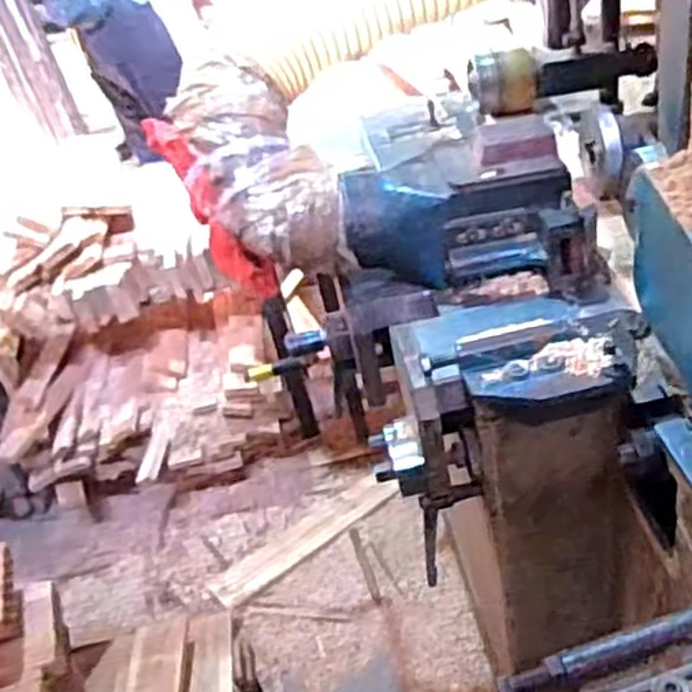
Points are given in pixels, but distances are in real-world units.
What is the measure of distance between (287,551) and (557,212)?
1212 mm

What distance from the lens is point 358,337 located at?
114.2cm

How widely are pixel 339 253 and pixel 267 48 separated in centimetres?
177.4

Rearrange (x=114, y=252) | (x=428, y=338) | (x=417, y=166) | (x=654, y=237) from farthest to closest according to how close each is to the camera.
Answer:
1. (x=114, y=252)
2. (x=417, y=166)
3. (x=428, y=338)
4. (x=654, y=237)

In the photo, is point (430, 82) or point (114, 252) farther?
point (430, 82)

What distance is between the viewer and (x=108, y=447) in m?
2.000

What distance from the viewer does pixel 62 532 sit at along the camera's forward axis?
2340 millimetres

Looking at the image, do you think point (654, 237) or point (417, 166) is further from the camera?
point (417, 166)

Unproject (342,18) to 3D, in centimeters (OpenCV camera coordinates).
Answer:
(2.2, -99.8, 280.7)

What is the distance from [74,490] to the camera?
2.066 meters

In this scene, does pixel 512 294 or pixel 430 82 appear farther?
pixel 430 82

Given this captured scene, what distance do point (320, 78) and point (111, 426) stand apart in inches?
44.96

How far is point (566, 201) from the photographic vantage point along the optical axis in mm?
1032

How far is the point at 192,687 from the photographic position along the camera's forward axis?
136.9 centimetres

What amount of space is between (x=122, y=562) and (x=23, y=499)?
1.188 ft

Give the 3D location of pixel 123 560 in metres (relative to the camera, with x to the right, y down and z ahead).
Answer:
(-0.527, 0.533, 2.094)

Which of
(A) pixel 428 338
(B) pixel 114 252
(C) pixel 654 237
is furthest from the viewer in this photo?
(B) pixel 114 252

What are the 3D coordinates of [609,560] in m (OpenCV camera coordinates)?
(0.360, 0.293, 1.054)

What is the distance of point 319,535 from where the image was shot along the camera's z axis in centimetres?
198.3

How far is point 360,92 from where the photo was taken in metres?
2.401

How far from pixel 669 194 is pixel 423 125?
984 millimetres

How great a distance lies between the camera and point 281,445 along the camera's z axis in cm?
229.4

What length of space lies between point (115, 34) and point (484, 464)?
205.0 cm
